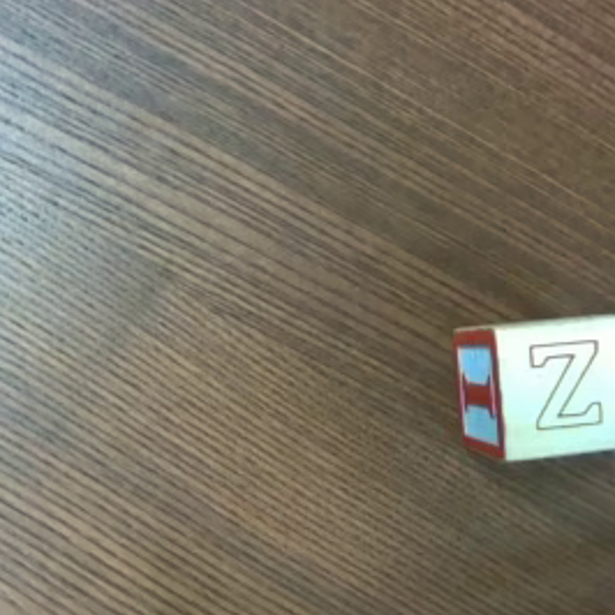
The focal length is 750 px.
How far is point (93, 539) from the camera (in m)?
0.186
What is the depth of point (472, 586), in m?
0.195
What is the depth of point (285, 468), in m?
0.190
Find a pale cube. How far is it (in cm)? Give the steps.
Pixel: (544, 368)
Edge pixels: (539, 322), (551, 456)
Apparent size = sqrt((551 - 539)^2 + (456 - 322)^2) = 135 px
Actual size ≈ 2.9 cm
Depth = focal length * actual size / apparent size = 750 * 2.9 / 135 = 16.1 cm
